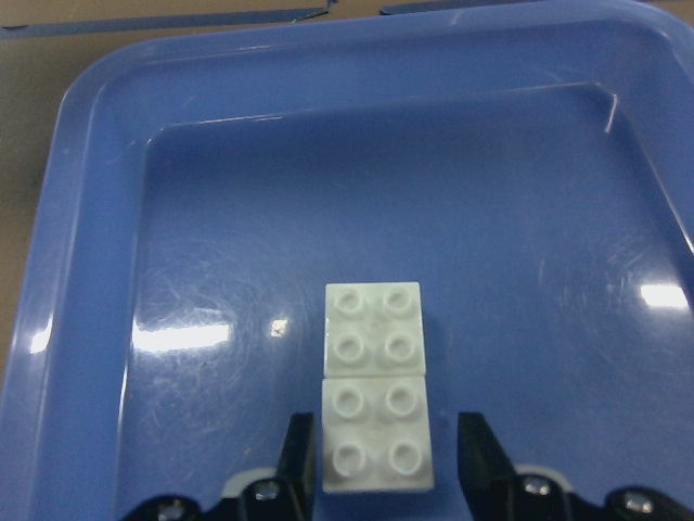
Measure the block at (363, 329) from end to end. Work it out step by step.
Actual span ~ 3.1 cm
Endpoints: (325, 331), (422, 328)
Span in pixels = sqrt((422 - 325)**2 + (331 - 328)**2) = 97 px
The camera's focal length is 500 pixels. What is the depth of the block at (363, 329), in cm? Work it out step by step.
Depth = focal length * actual span / span in pixels = 500 * 3.1 / 97 = 16.0 cm
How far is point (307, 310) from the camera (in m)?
0.190
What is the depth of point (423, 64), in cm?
22.7
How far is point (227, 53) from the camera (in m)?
0.215
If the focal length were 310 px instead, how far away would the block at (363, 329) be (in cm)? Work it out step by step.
Depth = focal length * actual span / span in pixels = 310 * 3.1 / 97 = 9.9 cm
